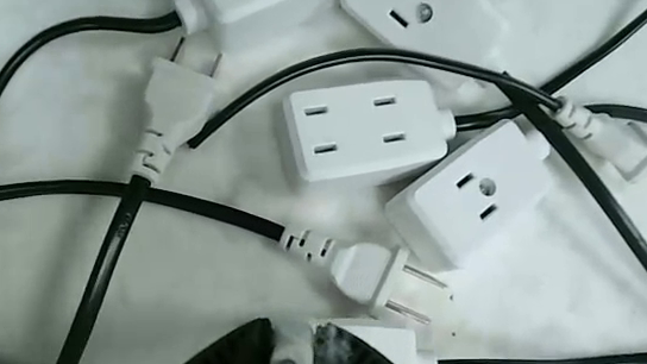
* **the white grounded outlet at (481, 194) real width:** 28 millimeters
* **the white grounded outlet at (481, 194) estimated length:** 52 millimeters
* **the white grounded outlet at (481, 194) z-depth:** 175 millimeters
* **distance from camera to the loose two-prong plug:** 176 millimeters
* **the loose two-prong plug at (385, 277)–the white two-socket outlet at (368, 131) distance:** 47 millimeters
